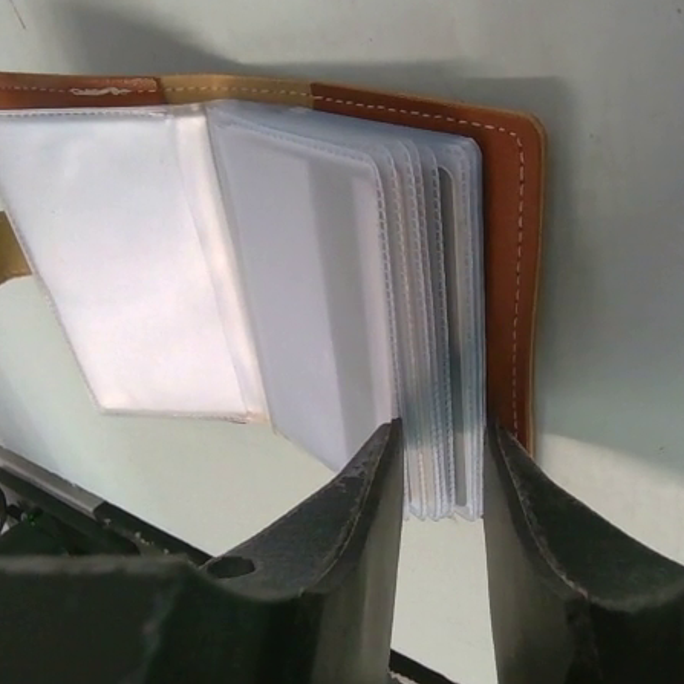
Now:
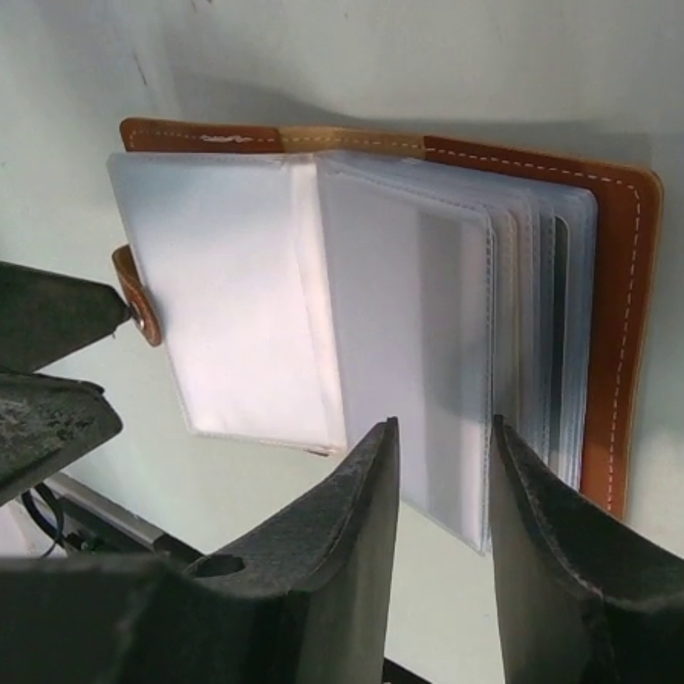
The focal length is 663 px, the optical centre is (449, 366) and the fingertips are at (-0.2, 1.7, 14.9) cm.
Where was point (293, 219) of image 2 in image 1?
[184, 177]
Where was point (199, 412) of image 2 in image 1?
[104, 389]
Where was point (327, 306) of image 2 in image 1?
[232, 267]
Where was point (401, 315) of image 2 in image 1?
[305, 275]
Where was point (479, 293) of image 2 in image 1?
[375, 250]
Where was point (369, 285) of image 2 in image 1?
[271, 244]
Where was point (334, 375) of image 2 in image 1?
[245, 340]
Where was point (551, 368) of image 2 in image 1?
[448, 331]
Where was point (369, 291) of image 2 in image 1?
[271, 250]
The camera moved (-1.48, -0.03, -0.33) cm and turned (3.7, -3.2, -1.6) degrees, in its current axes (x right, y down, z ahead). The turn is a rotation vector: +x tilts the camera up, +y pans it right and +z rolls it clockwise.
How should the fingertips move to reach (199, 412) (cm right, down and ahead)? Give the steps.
In image 1: (104, 389)
Lens distortion: small
Corrected for the turn = (104, 389) rotated by (-3.7, 3.2, 1.6) degrees = (147, 422)
Parallax in x = 147 - 199 = -52 px
Pixels from centre = 147 - 449 = -302 px
Depth = (focal length * move right - pixels from centre * move ahead) / parallax = (663 * (-1.48) - (-302) * (-0.33)) / (-52) = (-981.24 - 99.66) / (-52) = -1080.9 / (-52) = 20.8 cm
Right of the camera = (x - centre x) * depth / focal length = (199 - 449) * 20.8 / 663 = -7.8 cm
Down from the camera = (y - centre y) * depth / focal length = (412 - 366) * 20.8 / 663 = 1.4 cm
From the fingertips = (right, down, depth) - fingertips = (-7.8, 1.4, 20.8) - (-0.2, 1.7, 14.9) = (-7.6, -0.3, 5.9) cm
Between the fingers? no
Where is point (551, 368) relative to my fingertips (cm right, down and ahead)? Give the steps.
In image 1: (448, 331)
Lens distortion: small
Corrected for the turn = (448, 331) rotated by (-3.7, 3.2, 1.6) degrees = (485, 374)
Parallax in x = 485 - 551 = -66 px
Pixels from centre = 485 - 449 = 36 px
Depth = (focal length * move right - pixels from centre * move ahead) / parallax = (663 * (-1.48) - 36 * (-0.33)) / (-66) = (-981.24 - (-11.88)) / (-66) = -969.36 / (-66) = 14.7 cm
Right of the camera = (x - centre x) * depth / focal length = (551 - 449) * 14.7 / 663 = 2.3 cm
Down from the camera = (y - centre y) * depth / focal length = (368 - 366) * 14.7 / 663 = 0.0 cm
From the fingertips = (right, down, depth) - fingertips = (2.3, 0.0, 14.7) - (-0.2, 1.7, 14.9) = (2.5, -1.7, -0.2) cm
Between the fingers? maybe
